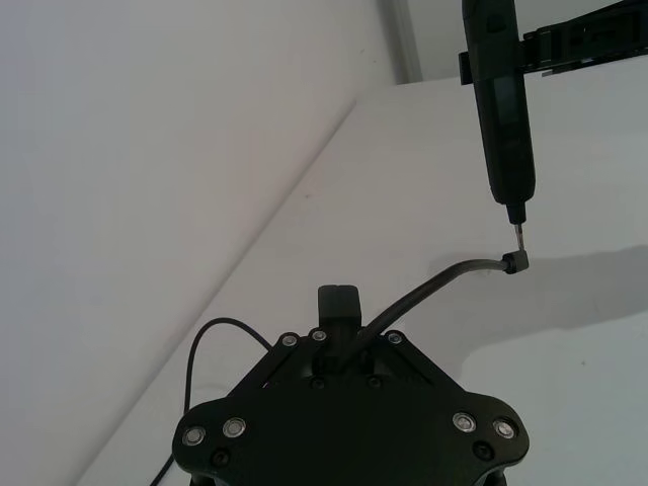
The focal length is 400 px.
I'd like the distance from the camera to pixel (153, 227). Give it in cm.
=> 42.9 cm.
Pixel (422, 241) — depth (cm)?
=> 46.3 cm.
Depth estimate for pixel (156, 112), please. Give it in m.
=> 0.423 m.
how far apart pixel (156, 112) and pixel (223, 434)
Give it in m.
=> 0.404 m.
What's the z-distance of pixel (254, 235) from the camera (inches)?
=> 23.0 in.
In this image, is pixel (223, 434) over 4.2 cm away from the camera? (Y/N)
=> Y.
